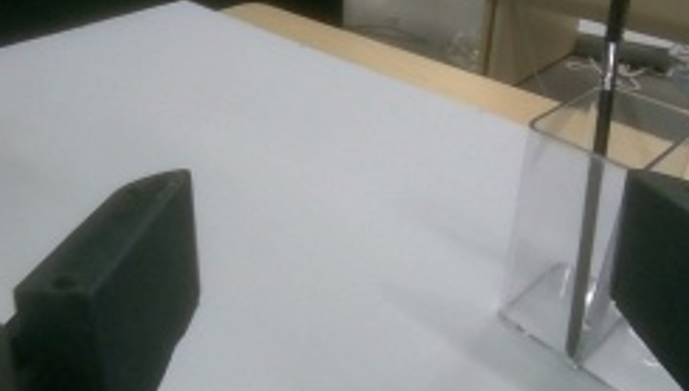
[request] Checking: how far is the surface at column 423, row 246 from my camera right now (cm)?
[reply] 33.4
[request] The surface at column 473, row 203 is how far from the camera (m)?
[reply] 0.364
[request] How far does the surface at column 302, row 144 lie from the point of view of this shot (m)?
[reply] 0.421
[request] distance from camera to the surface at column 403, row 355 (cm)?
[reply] 27.2
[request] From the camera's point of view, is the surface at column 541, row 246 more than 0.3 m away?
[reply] No
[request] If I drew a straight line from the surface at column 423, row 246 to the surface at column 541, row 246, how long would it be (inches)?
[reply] 3.5
